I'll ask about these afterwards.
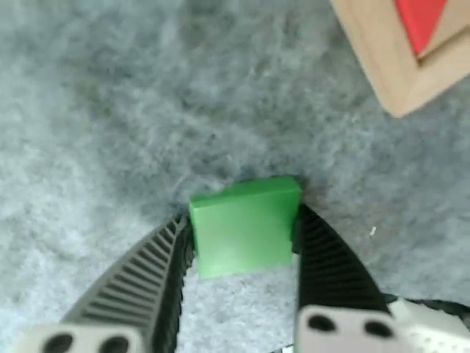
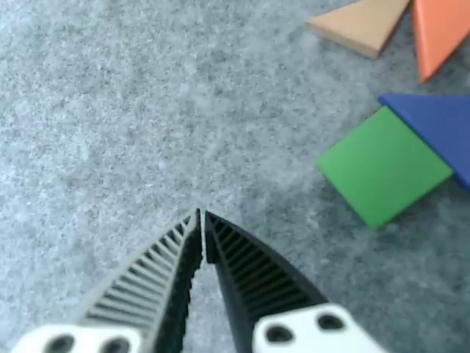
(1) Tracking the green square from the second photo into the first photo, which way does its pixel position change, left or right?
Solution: left
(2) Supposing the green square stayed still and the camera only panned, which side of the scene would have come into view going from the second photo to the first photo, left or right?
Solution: right
